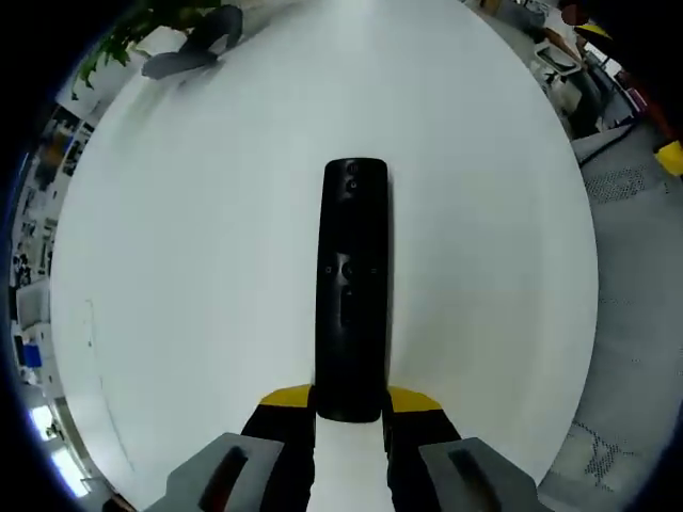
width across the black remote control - 0.036 m
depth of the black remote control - 0.113 m
